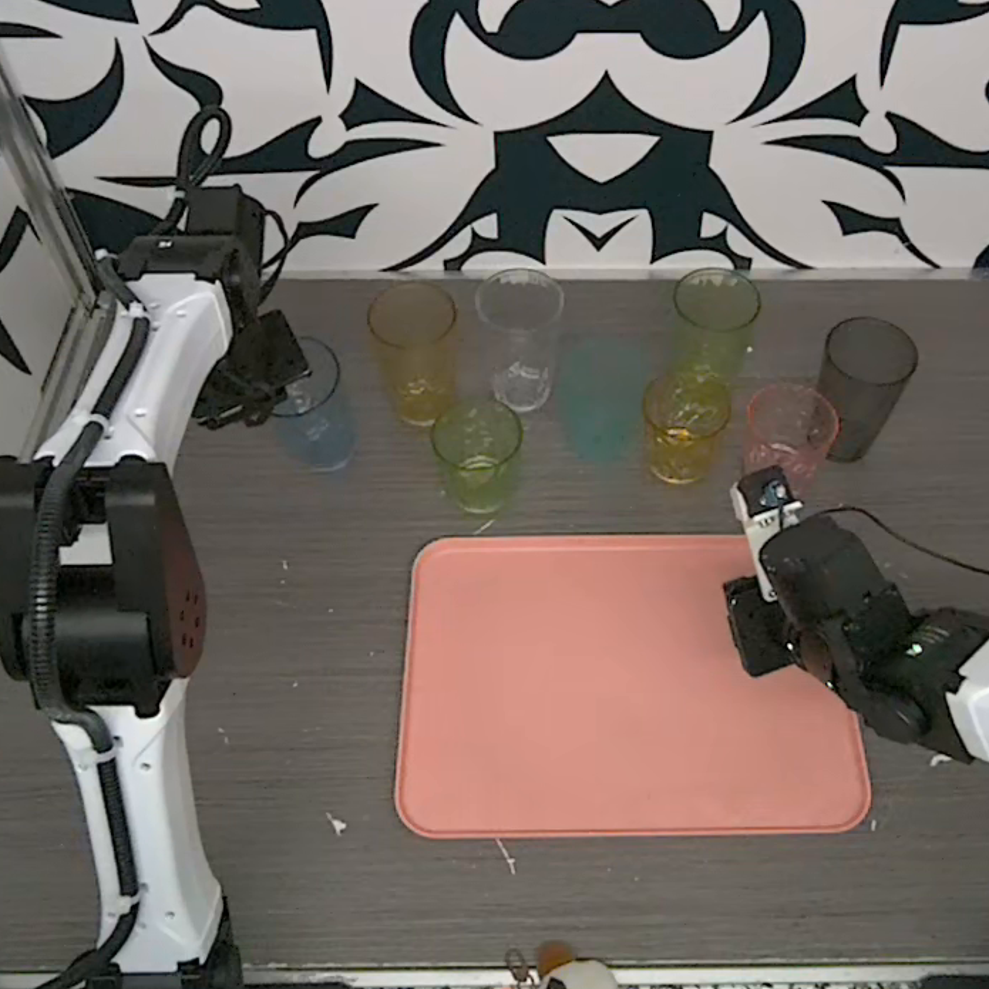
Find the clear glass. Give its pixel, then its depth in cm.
(518, 310), 103.8 cm
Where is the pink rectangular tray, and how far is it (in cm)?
(608, 697), 91.3 cm
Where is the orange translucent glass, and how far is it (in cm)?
(414, 319), 101.6 cm
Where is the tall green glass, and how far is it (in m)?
(715, 305), 1.046 m
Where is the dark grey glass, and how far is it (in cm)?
(867, 362), 99.3 cm
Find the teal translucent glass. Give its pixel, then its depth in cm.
(602, 403), 101.5 cm
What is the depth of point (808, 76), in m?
1.10
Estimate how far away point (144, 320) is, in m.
0.65
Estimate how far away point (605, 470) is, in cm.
107.3
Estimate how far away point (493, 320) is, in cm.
102.7
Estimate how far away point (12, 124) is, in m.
1.09
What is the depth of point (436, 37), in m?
1.06
